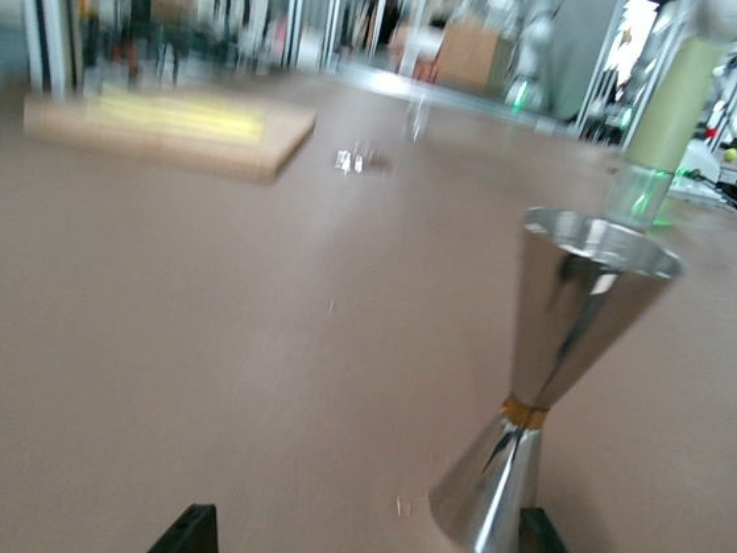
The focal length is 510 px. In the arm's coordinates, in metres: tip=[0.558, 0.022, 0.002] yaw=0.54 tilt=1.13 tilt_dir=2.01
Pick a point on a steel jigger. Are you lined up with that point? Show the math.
Steel jigger: pixel (557, 383)
Going straight down, the gripper lands at: (361, 547)
Error right in the image ≈ 0.046 m
Error up in the image ≈ 0.010 m
Image right, in the arm's axes = (cos(yaw), sin(yaw)) = (cos(0.54), sin(0.54)) = (0.858, 0.514)
Image up, in the arm's axes = (-sin(yaw), cos(yaw)) = (-0.514, 0.858)
Move = error right × image right + error up × image up = 0.046 × (0.858, 0.514) + 0.010 × (-0.514, 0.858) = (0.034, 0.032) m
New position = tip + move = (0.558, 0.022) + (0.034, 0.032) = (0.592, 0.054) m
Length of the move = √(0.034² + 0.032²) = 0.047 m
Lined up (within 0.02 m)? 0.047 ≥ 0.02, so no
